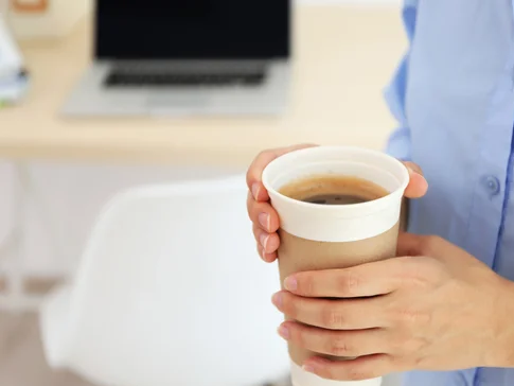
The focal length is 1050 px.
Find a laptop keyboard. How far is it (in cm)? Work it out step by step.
Location: (181, 80)
Edges: (105, 82), (264, 80)
Size in pixels = √((264 - 105)² + (82 - 80)²) = 159 px
True size ≈ 27.0 cm
Distance = focal length · true size / size in pixels = 1050 · 27.0 / 159 = 178.3 cm
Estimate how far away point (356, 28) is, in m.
2.09
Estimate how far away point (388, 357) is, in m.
0.90
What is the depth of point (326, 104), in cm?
172.7
